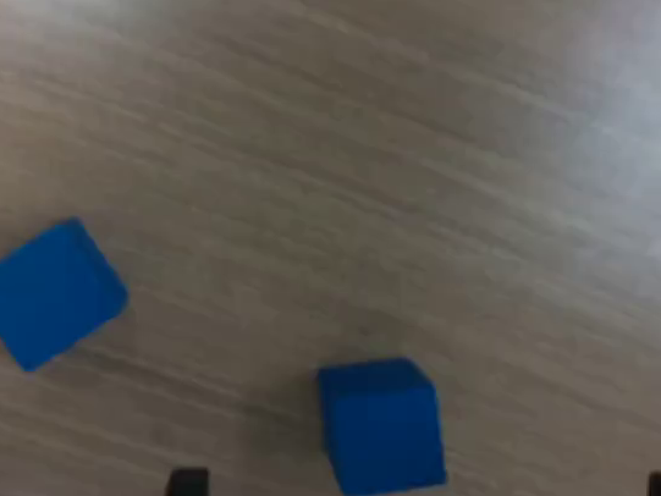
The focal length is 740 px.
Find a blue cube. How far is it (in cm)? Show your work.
Pixel: (54, 291)
Edge pixels: (18, 248), (79, 339)
Size in pixels = sqrt((79 - 18)^2 + (339 - 248)^2) = 110 px
True size: about 2.5 cm
Distance = focal length * true size / size in pixels = 740 * 2.5 / 110 = 16.8 cm
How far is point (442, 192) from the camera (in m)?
0.204
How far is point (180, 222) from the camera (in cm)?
19.9
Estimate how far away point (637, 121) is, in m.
0.207
